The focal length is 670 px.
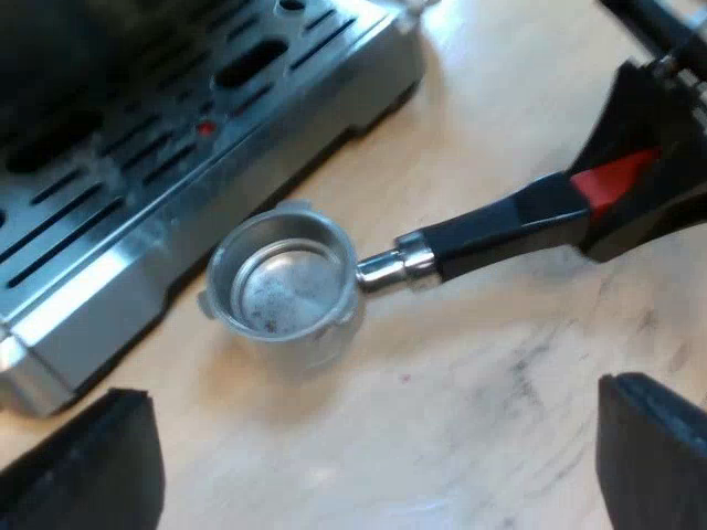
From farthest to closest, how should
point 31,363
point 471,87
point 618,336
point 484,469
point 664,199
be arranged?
point 471,87, point 618,336, point 484,469, point 31,363, point 664,199

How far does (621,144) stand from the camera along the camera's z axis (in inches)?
11.24

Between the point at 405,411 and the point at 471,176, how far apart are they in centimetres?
16.3

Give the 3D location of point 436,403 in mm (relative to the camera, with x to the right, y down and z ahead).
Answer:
(37, 60, 331)

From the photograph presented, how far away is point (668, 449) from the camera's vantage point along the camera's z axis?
0.318 ft

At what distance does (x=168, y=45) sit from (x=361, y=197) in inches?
5.63

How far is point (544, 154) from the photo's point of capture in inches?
16.85

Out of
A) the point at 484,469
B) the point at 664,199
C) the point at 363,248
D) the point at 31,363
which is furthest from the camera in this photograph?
the point at 363,248

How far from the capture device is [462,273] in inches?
11.30

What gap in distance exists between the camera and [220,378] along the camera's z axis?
0.34m

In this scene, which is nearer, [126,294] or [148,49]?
[126,294]

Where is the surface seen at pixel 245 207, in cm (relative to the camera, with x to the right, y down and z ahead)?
(-6.3, -4.0, 36.0)

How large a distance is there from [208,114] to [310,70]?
65mm

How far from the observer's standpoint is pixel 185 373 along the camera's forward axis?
13.31 inches

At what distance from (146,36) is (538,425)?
310 millimetres

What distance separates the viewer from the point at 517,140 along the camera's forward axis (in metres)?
0.43

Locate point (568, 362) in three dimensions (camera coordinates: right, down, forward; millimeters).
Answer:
(105, 41, 344)

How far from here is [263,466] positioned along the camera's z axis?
1.025ft

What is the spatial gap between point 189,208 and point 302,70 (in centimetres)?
11.1

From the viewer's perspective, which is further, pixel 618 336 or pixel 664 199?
pixel 618 336

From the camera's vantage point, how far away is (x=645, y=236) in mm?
291

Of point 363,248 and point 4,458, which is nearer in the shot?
point 4,458

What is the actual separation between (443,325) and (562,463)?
0.09 metres
